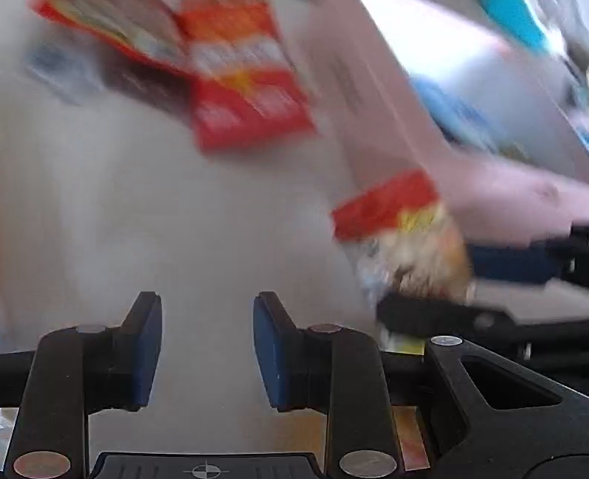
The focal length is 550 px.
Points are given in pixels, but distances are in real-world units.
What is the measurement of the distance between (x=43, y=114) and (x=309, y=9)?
293 mm

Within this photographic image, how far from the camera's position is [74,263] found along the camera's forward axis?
0.208 meters

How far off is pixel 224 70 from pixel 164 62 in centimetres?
4.0

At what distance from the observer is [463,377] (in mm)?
88

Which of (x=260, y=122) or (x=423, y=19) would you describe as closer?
(x=260, y=122)

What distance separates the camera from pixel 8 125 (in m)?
0.230

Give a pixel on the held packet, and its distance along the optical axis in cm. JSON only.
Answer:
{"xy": [406, 235], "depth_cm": 21.1}

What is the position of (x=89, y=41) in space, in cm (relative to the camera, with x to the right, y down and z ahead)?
(-11.6, -11.3, 28.8)

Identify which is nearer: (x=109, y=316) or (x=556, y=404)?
(x=556, y=404)

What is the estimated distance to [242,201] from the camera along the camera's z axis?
0.277m

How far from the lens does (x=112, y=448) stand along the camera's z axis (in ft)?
0.565

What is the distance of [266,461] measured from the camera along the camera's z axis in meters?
0.066

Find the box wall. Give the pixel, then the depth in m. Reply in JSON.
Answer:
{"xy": [387, 120], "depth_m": 0.305}

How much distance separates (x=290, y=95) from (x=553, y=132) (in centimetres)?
25.0

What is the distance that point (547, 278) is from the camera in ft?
0.765

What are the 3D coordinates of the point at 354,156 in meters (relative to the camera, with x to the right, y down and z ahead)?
(0.037, -0.049, 0.331)

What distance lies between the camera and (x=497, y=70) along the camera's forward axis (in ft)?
1.579

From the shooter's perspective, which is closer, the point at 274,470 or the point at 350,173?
the point at 274,470

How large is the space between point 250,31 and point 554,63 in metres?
1.004
